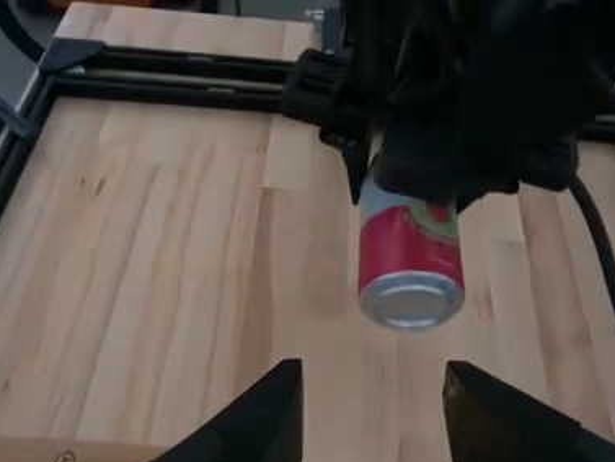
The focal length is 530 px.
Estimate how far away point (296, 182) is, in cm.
56.2
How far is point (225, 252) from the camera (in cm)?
50.7
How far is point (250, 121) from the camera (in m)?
0.603
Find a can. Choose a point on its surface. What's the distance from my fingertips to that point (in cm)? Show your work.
Where the fingertips would meet: pixel (386, 390), depth: about 11.0 cm
Can: pixel (411, 278), depth: about 30.4 cm
Forward = object depth - fingertip depth = 30.4 - 11.0 = 19.4 cm
Right of the fingertips: about 3.2 cm
Down from the fingertips: about -3.1 cm
Straight-line distance = sqrt(forward^2 + right^2 + down^2) = sqrt(19.4^2 + 3.2^2 + (-3.1)^2) = 19.9 cm
